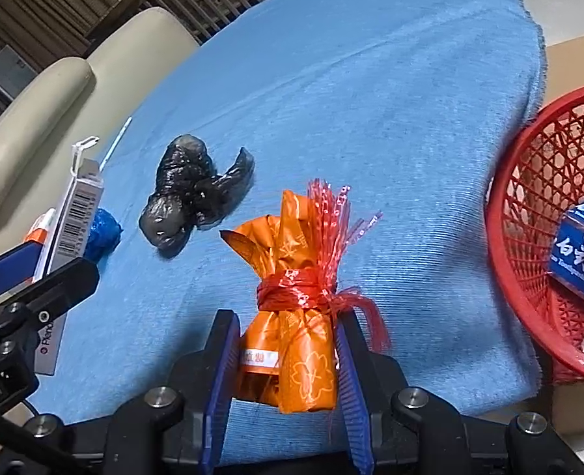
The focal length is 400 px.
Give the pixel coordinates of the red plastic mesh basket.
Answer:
[568, 147]

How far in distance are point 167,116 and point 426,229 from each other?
0.568 m

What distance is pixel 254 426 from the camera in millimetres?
214

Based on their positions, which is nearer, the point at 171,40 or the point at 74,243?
the point at 74,243

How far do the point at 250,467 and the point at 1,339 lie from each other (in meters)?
0.175

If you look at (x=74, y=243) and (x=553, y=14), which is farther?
(x=553, y=14)

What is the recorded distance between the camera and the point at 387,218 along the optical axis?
238mm

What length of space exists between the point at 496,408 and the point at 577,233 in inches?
6.50

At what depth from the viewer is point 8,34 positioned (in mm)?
3192

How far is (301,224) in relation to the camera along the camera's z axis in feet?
0.414

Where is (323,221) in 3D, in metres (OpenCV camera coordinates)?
(0.010, -0.005, 0.127)

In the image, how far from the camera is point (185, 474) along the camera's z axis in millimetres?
64

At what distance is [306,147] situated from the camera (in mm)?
337

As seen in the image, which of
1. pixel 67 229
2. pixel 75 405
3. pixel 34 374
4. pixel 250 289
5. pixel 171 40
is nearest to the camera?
pixel 34 374

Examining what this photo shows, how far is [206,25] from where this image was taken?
2217mm

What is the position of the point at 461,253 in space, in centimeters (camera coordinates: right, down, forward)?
(10.1, 1.1, 22.5)

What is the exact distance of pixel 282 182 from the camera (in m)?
0.329

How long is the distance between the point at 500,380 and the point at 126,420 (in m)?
0.242
